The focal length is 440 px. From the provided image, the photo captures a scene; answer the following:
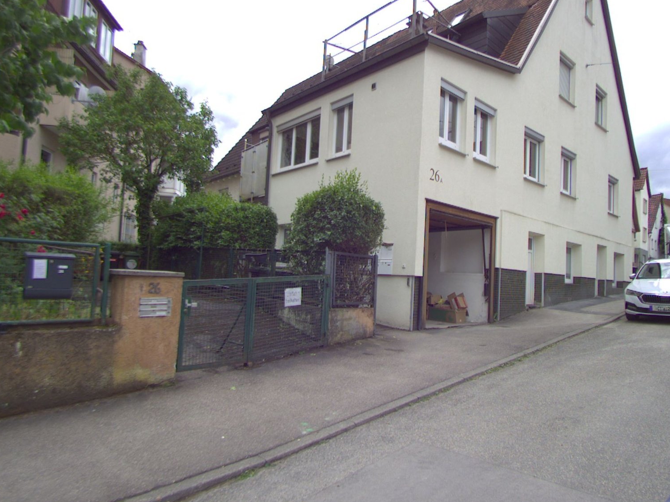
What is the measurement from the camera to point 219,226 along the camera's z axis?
10.6 meters

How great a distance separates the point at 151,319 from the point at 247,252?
4.75 meters

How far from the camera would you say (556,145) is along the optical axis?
13.0m

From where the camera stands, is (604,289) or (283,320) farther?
(604,289)

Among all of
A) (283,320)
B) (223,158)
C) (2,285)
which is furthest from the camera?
(223,158)

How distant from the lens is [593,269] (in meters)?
14.7

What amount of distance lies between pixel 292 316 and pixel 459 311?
16.2 ft

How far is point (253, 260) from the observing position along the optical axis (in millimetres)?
9011

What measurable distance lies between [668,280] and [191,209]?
11639 millimetres

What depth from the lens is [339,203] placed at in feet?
24.2

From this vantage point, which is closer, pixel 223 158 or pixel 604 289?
pixel 604 289

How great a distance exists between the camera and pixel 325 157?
11.3 m

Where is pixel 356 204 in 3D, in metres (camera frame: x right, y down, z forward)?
(0.36, -0.76, 7.39)

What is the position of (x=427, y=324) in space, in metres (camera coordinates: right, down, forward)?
(2.02, 1.55, 9.55)

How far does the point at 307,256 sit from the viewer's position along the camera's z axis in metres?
8.09

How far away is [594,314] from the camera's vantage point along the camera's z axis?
10956mm

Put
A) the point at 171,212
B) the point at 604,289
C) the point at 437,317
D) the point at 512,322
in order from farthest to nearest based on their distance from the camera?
the point at 604,289 → the point at 171,212 → the point at 437,317 → the point at 512,322

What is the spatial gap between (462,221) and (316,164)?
4035 mm

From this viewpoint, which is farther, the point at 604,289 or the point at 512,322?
the point at 604,289

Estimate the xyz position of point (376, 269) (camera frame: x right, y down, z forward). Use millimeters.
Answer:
(913, 388, 9668)

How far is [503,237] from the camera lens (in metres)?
10.9

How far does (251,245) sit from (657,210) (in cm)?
5523

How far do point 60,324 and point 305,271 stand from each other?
4225 mm
